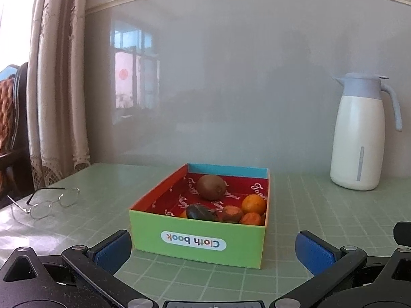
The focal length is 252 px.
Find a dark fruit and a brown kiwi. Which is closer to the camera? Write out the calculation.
Dark fruit: at (201, 212), depth: about 29.5 cm
Brown kiwi: at (212, 186), depth: about 44.6 cm
Comparison: 29.5 < 44.6
Answer: dark fruit
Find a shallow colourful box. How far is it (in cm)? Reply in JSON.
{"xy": [201, 242], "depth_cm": 27.5}
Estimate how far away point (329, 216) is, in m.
0.396
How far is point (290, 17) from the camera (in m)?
0.542
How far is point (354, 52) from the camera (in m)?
0.526
